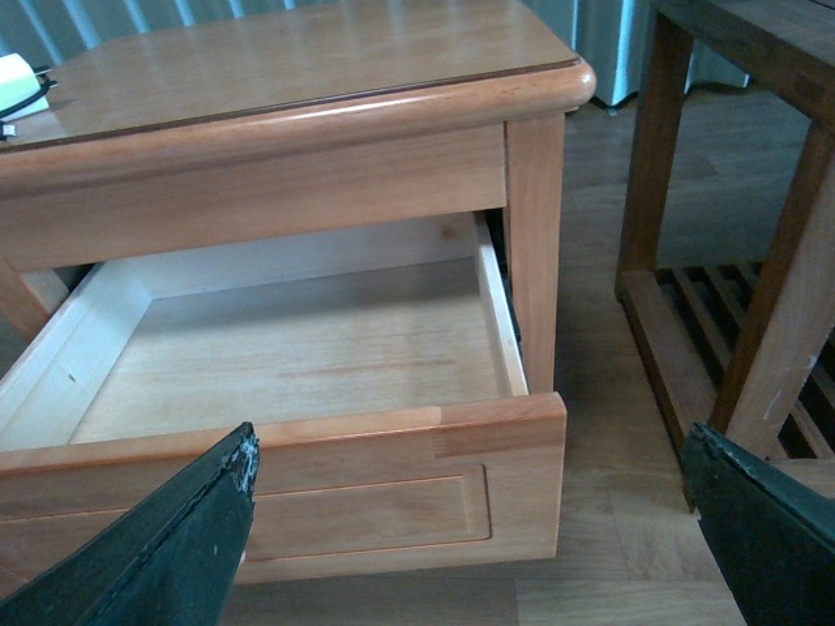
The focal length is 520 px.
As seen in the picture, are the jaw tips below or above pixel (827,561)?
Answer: above
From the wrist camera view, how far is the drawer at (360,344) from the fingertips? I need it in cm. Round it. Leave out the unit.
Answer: 35
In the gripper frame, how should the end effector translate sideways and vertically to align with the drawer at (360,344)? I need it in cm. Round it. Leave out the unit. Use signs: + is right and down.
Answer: [-6, 17]
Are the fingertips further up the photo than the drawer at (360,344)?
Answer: no
